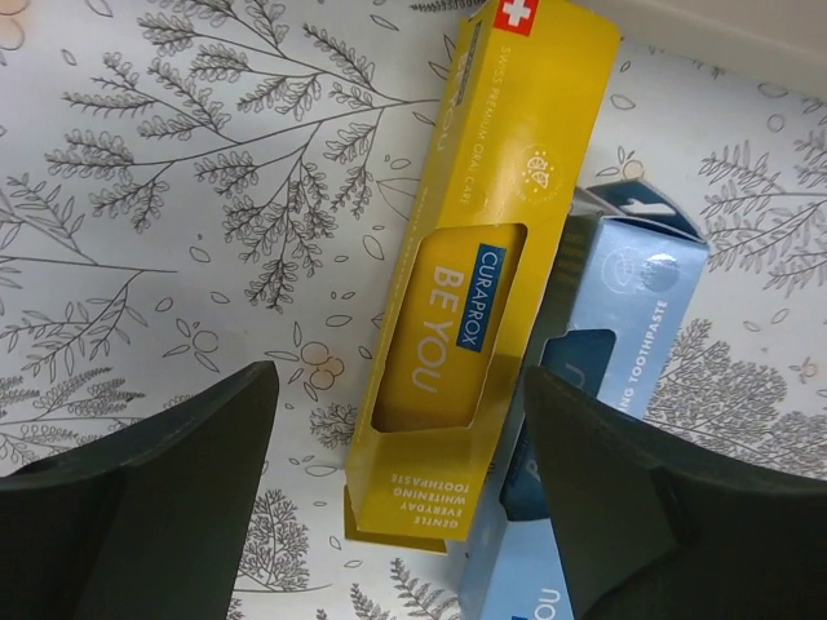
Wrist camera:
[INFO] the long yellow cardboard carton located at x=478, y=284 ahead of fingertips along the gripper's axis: 0.8 inches
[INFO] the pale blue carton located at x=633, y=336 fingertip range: 2.7 inches
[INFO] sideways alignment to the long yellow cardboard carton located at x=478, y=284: right: 0.9 inches
